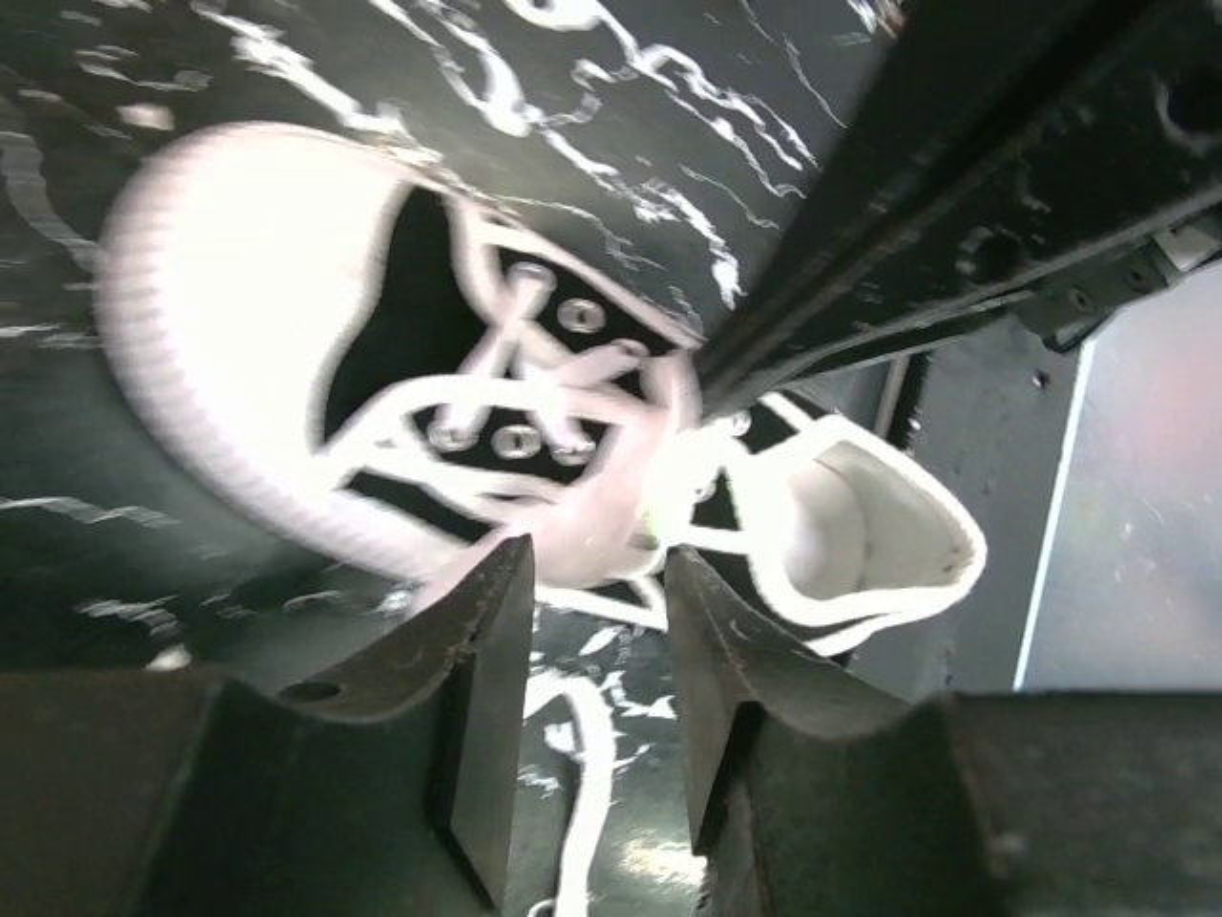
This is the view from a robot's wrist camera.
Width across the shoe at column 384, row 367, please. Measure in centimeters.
Just about 13.2 centimeters.

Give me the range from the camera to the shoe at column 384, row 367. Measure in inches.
Looks like 6.8 inches.

